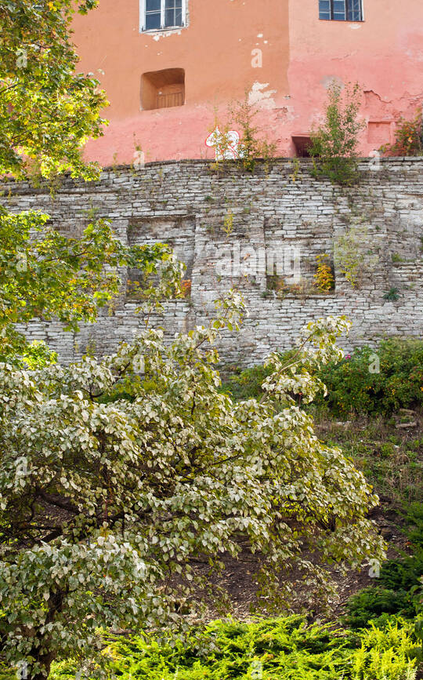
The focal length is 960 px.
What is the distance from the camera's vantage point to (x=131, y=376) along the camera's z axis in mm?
9668

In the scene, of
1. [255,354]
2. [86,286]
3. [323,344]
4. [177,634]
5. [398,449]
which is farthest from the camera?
[255,354]

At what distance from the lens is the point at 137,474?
29.3ft

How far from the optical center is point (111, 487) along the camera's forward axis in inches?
333

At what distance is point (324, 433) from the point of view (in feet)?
54.2

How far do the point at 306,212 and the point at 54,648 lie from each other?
1382 cm

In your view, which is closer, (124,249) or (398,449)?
(124,249)

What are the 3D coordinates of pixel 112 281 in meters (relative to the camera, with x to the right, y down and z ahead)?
(-1.21, -0.72, 11.77)

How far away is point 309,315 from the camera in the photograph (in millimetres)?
18924

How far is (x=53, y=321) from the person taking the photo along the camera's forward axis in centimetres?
1954

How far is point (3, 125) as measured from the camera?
12.7 m

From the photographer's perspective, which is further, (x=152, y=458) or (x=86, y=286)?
(x=86, y=286)

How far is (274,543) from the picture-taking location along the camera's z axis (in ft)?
29.9

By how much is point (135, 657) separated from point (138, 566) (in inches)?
207

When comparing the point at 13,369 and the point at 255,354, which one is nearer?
the point at 13,369

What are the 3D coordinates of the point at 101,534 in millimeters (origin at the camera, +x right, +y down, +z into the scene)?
(-875, 1547, 7756)

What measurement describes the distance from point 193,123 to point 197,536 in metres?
16.1

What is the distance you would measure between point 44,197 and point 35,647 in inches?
562

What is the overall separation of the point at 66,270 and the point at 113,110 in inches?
480

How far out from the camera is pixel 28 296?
12.1m

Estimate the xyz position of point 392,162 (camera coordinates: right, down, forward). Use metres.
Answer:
(3.92, -3.84, 20.47)

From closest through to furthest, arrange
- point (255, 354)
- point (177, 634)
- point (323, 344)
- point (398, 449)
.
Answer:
1. point (177, 634)
2. point (323, 344)
3. point (398, 449)
4. point (255, 354)

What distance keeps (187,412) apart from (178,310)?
1044 cm
